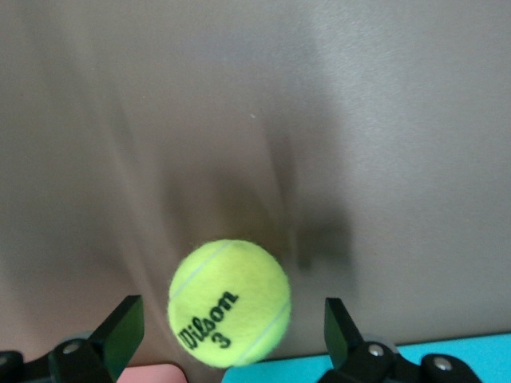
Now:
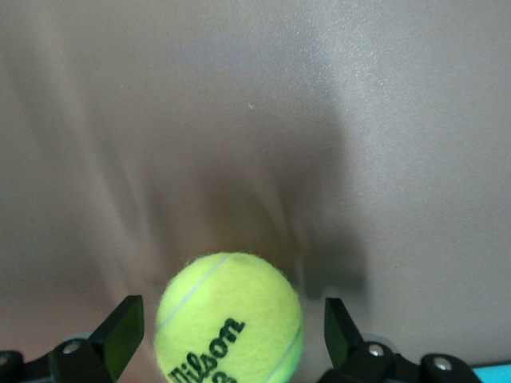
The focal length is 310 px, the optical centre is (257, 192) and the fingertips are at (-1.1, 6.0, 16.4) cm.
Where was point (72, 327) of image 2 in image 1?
[96, 304]
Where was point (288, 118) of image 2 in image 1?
[284, 113]
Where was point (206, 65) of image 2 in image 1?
[211, 61]
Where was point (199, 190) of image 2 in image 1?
[206, 183]
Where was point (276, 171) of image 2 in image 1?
[273, 164]
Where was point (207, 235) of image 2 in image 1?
[213, 222]
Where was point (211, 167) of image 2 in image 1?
[216, 162]
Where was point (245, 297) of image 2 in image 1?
[240, 276]
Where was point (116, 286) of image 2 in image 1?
[135, 266]
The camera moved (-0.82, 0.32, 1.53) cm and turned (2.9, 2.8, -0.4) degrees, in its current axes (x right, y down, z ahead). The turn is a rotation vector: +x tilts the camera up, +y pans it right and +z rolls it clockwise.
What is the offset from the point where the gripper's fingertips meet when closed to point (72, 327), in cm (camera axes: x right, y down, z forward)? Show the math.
In image 1: (96, 304)
Lens distortion: small
With the camera's turn undone = (96, 304) rotated by (-2.9, -2.8, 0.4) degrees = (72, 324)
Parallax in y = 324 − 327 = -3 px, too small to triangulate
Depth by eye ≈ 19.3 cm
Right of the camera ≈ -11.7 cm
Down from the camera ≈ 8.5 cm
From the fingertips = (right, down, depth) − fingertips = (-11.7, 8.5, 19.3) − (-1.1, 6.0, 16.4) = (-10.6, 2.5, 2.9) cm
Between the fingers? no
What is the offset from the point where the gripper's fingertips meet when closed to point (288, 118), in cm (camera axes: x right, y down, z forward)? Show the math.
In image 1: (284, 113)
Lens distortion: small
With the camera's turn undone = (284, 113) rotated by (-2.9, -2.8, 0.4) degrees = (269, 130)
Parallax in x = 269 − 288 = -19 px
Pixels from centre = 269 − 257 = 12 px
Depth = (focal length × move right − pixels from centre × move ahead) ÷ parallax = (310 × (-0.82) − 12 × 1.53) ÷ (-19) = (-254.2 − 18.36) ÷ (-19) = -272.56 ÷ (-19) = 14.3 cm
Right of the camera = (x − centre x) × depth ÷ focal length = (288 − 257) × 14.3 ÷ 310 = 1.4 cm
Down from the camera = (y − centre y) × depth ÷ focal length = (118 − 192) × 14.3 ÷ 310 = -3.4 cm
From the fingertips = (right, down, depth) − fingertips = (1.4, -3.4, 14.3) − (-1.1, 6.0, 16.4) = (2.5, -9.4, -2.1) cm
Between the fingers? no
